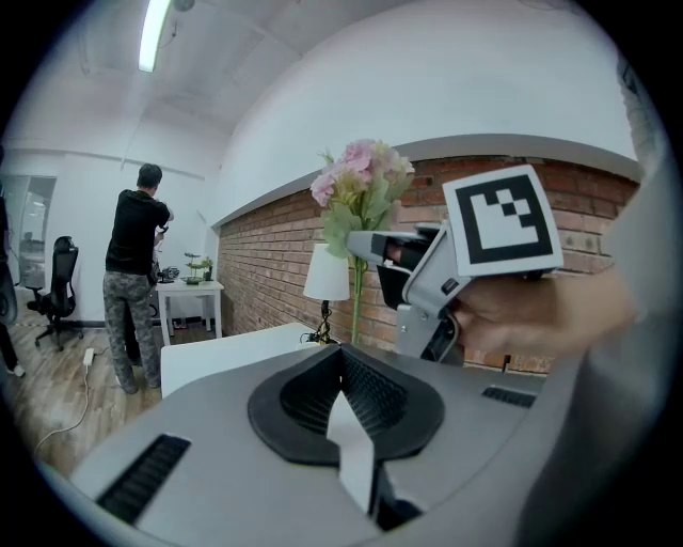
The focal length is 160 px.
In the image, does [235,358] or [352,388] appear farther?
[235,358]

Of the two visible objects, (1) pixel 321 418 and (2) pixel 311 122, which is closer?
(1) pixel 321 418

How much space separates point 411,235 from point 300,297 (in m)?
0.77

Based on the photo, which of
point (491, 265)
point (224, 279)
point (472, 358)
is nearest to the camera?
point (491, 265)

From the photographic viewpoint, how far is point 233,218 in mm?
1429

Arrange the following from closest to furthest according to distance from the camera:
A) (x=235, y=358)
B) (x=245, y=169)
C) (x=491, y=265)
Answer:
(x=491, y=265), (x=235, y=358), (x=245, y=169)

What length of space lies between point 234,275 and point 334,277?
1.42m

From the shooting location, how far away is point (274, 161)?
790 millimetres

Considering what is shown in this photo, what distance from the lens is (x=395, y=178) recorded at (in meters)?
0.16

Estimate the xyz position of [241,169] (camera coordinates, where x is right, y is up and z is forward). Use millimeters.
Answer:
(-875, 893, 1156)

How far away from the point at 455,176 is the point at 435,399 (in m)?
0.60

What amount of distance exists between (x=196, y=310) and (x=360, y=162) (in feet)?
8.94

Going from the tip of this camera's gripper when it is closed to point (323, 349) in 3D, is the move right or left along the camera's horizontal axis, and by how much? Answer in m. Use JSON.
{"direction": "left", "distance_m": 0.019}

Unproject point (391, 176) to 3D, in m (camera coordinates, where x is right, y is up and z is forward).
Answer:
(0.057, 0.106, 0.163)

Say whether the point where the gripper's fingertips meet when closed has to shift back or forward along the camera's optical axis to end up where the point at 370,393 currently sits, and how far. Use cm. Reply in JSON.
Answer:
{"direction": "back", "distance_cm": 3.6}

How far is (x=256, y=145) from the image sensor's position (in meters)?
1.02

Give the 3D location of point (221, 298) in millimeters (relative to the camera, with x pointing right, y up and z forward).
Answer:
(-1508, -360, 1752)

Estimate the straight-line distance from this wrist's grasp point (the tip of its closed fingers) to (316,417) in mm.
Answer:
53

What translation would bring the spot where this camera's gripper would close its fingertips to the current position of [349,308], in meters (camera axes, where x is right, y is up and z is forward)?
(0.027, -0.099, 0.522)

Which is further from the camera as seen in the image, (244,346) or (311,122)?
(311,122)

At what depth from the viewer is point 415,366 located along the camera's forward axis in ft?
0.24

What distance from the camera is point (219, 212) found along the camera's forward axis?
1504mm

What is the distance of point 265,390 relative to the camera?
0.06 meters

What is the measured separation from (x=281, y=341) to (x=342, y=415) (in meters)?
0.39

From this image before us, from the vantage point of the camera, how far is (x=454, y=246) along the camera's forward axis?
0.281ft

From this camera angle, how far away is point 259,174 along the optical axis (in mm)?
898

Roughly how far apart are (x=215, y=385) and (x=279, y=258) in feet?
3.15
